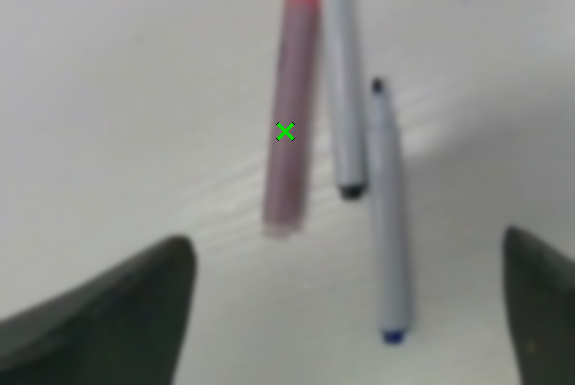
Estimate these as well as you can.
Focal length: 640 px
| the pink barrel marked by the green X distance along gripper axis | 0.067 m |
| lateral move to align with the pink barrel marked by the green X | left: 0.022 m |
